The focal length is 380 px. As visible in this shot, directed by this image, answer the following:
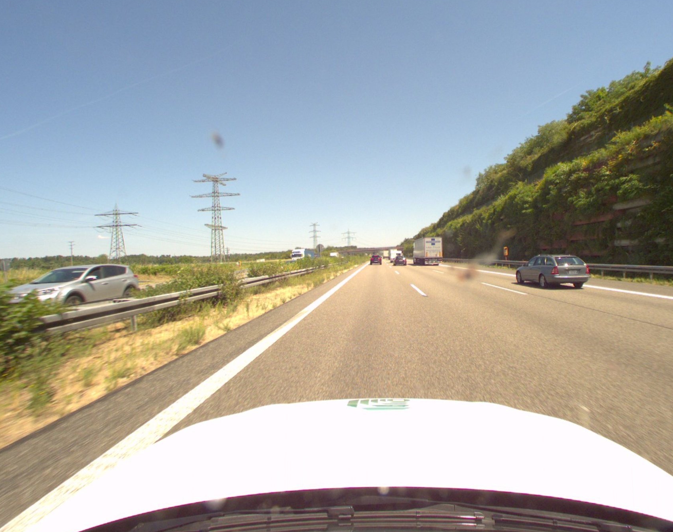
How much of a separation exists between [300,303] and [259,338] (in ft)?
18.3

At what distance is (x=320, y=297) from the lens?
14.5m

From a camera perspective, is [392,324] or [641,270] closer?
[392,324]

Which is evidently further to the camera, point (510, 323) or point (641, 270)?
point (641, 270)

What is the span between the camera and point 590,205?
87.8ft

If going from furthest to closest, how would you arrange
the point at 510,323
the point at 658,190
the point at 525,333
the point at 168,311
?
the point at 658,190
the point at 168,311
the point at 510,323
the point at 525,333

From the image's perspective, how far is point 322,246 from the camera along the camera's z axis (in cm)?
3625

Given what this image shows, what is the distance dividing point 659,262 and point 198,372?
78.2 ft

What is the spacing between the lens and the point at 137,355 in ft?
20.6

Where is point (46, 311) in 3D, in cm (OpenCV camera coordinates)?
(-395, 61, 574)

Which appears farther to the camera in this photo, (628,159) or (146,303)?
(628,159)

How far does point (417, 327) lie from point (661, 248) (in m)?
20.2

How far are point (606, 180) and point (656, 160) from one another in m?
5.01

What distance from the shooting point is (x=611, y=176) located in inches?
956

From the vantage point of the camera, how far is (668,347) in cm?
555

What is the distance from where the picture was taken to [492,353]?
5663 mm

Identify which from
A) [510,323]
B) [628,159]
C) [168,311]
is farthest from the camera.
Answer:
[628,159]

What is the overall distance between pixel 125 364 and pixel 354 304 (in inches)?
291

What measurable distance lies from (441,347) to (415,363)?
996mm

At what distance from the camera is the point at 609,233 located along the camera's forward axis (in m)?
24.6

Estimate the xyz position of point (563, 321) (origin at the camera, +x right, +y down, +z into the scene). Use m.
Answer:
(4.98, 1.20, 8.02)

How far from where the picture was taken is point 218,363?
580 centimetres

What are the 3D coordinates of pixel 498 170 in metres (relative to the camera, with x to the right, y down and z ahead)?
(32.48, -18.79, 73.14)
